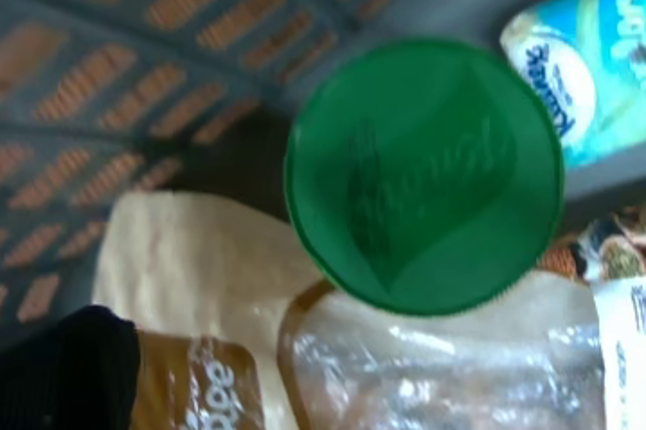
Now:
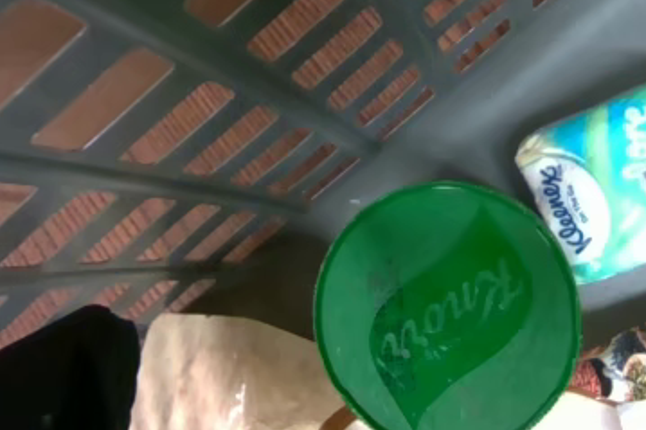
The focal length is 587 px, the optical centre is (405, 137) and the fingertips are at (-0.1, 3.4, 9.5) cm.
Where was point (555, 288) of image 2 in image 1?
[539, 150]
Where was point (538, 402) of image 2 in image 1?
[515, 264]
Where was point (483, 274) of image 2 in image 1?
[465, 137]
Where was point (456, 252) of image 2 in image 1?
[437, 113]
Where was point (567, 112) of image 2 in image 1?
out of view
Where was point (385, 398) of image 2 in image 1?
[358, 260]
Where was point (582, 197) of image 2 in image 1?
[567, 77]
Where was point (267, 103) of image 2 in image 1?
out of view
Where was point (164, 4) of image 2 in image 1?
out of view
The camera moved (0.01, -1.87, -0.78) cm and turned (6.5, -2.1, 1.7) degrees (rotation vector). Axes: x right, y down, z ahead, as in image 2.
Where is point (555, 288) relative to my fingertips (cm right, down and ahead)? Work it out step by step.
In image 1: (539, 150)
Lens distortion: small
With the camera's turn undone = (539, 150) rotated by (-6.5, 2.1, -1.7) degrees = (564, 213)
Disparity in y = 213 - 288 = -75 px
Pixels from centre = 213 - 137 = 76 px
Depth = (focal length * move down - pixels from centre * move ahead) / disparity = (587 * (-1.87) - 76 * (-0.78)) / (-75) = (-1097.69 - (-59.28)) / (-75) = -1038.41 / (-75) = 13.8 cm
Right of the camera = (x - centre x) * depth / focal length = (555 - 405) * 13.8 / 587 = 3.5 cm
Down from the camera = (y - centre y) * depth / focal length = (288 - 137) * 13.8 / 587 = 3.5 cm
From the fingertips = (right, down, depth) - fingertips = (3.5, 3.5, 13.8) - (-0.1, 3.4, 9.5) = (3.6, 0.1, 4.3) cm
Between the fingers? no
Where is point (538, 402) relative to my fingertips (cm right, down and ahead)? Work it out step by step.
In image 1: (515, 264)
Lens distortion: small
With the camera's turn undone = (515, 264) rotated by (-6.5, 2.1, -1.7) degrees = (546, 333)
Disparity in y = 333 - 402 = -69 px
Pixels from centre = 333 - 137 = 196 px
Depth = (focal length * move down - pixels from centre * move ahead) / disparity = (587 * (-1.87) - 196 * (-0.78)) / (-69) = (-1097.69 - (-152.88)) / (-69) = -944.81 / (-69) = 13.7 cm
Right of the camera = (x - centre x) * depth / focal length = (538 - 405) * 13.7 / 587 = 3.1 cm
Down from the camera = (y - centre y) * depth / focal length = (402 - 137) * 13.7 / 587 = 6.2 cm
From the fingertips = (right, down, depth) - fingertips = (3.1, 6.2, 13.7) - (-0.1, 3.4, 9.5) = (3.2, 2.8, 4.2) cm
Between the fingers? no
